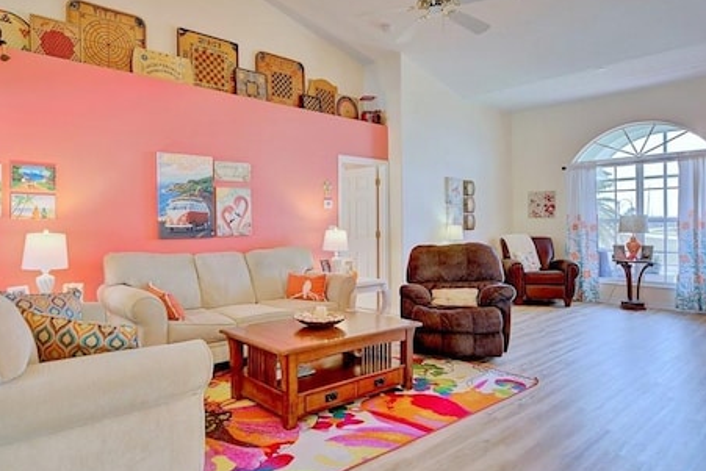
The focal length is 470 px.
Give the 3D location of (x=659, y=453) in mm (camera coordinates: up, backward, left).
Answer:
(-1157, -2642, -1627)

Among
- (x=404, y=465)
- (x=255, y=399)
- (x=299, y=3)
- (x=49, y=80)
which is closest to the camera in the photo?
(x=404, y=465)

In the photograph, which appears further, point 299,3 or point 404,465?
point 299,3

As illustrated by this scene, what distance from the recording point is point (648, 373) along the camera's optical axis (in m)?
4.02

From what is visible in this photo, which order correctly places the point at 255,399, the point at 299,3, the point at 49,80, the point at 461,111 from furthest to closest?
the point at 461,111
the point at 299,3
the point at 49,80
the point at 255,399

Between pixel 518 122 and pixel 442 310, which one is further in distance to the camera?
pixel 518 122

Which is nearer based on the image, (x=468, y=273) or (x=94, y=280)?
(x=94, y=280)

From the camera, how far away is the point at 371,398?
3339mm

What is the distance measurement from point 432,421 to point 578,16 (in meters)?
4.51

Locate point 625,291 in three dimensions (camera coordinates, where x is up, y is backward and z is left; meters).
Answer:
(-0.85, -7.50, -4.15)

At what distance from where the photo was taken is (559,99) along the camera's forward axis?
7.73m

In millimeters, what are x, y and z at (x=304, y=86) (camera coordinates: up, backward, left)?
(1934, -5990, 643)

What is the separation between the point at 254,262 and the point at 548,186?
5.59m

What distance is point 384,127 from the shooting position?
6.51m

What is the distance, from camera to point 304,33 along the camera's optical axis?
19.8 feet

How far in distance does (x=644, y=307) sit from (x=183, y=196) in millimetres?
6395

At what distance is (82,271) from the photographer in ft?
13.1

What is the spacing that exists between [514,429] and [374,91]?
5020 millimetres

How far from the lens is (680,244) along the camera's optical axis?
22.5 ft

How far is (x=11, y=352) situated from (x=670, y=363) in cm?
483

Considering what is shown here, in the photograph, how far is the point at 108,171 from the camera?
413 centimetres

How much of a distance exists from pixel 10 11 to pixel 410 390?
4.57 meters

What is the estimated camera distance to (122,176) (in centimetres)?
422
